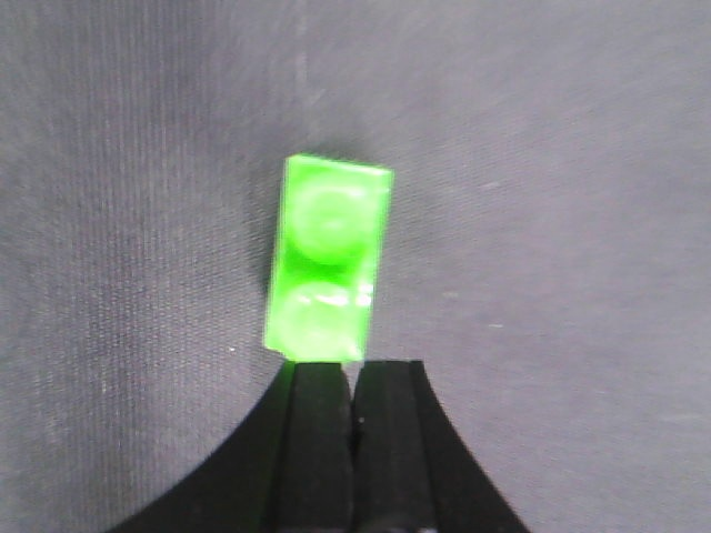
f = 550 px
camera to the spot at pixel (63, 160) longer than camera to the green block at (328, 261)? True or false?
true

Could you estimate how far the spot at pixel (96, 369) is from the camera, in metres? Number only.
0.203

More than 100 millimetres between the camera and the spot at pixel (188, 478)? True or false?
false

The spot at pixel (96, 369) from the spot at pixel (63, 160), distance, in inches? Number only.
3.0

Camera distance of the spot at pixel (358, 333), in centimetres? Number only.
15.9

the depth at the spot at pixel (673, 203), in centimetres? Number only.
19.0

